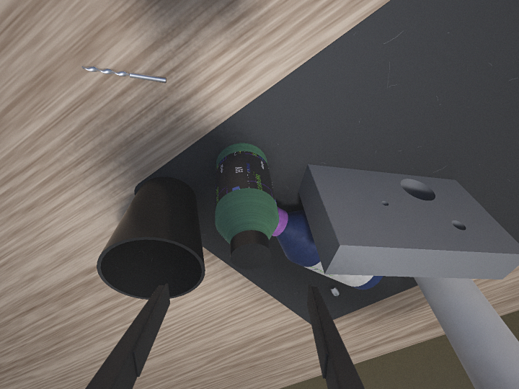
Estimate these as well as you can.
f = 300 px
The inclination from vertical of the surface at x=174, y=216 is 8°.
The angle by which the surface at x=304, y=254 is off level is 31°.
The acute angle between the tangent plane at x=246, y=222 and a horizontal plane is 60°.
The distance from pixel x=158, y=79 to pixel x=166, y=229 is 12 centimeters.
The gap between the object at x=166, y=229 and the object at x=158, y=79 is 10 centimeters.
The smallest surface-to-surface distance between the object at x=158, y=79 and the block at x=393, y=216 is 16 centimeters.
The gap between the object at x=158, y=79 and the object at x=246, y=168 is 8 centimeters.
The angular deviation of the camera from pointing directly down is 40°.
